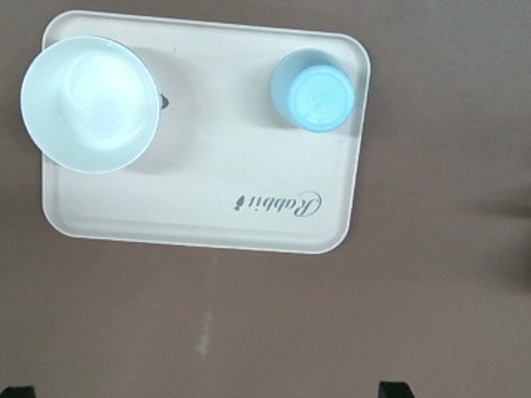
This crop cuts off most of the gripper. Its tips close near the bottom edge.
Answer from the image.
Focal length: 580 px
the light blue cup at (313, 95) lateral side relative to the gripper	right
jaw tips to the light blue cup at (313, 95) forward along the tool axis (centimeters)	30.9
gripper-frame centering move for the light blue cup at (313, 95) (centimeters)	right by 6.3; up by 10.1
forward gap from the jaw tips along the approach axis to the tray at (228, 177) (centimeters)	41.4
